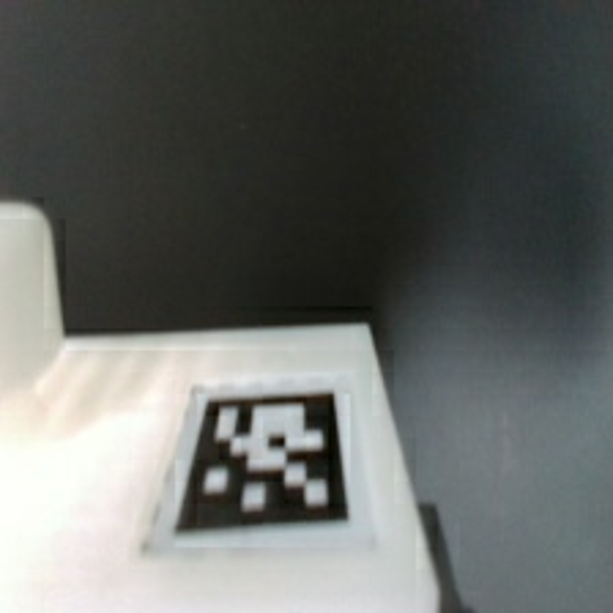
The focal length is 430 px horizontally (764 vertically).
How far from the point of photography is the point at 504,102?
0.09 m

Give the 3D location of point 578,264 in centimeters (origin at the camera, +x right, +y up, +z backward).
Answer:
(5.6, 0.4, -9.0)

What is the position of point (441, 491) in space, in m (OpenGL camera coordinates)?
(0.030, -0.025, -0.101)

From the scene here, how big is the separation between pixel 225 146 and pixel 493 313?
60 mm

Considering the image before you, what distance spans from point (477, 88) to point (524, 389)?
0.04 metres

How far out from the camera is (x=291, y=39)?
83 millimetres

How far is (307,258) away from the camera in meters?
0.09

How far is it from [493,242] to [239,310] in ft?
0.18

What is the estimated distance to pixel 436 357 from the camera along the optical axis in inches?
3.73

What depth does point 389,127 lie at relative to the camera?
86 millimetres

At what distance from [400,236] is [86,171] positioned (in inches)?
2.57

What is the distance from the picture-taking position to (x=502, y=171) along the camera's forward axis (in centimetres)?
8.7

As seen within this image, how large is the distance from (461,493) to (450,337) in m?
0.02

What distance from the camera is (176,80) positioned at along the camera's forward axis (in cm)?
8.5

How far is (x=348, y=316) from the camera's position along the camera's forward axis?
0.09 meters

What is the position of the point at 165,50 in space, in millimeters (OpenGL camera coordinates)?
(-28, 27, -84)

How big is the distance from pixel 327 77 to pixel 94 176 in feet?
0.16

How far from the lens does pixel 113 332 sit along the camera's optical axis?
0.10 meters
